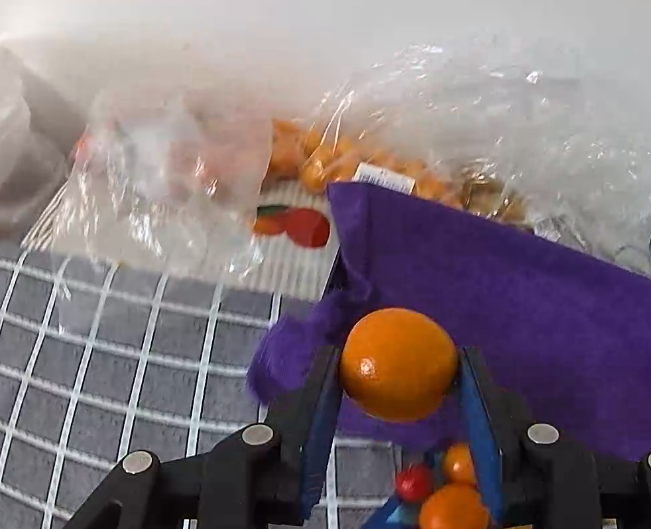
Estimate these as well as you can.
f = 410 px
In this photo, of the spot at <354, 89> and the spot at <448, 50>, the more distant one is the spot at <354, 89>.
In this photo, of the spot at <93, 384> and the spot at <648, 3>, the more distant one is the spot at <648, 3>.
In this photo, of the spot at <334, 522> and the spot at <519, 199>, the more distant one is the spot at <519, 199>.
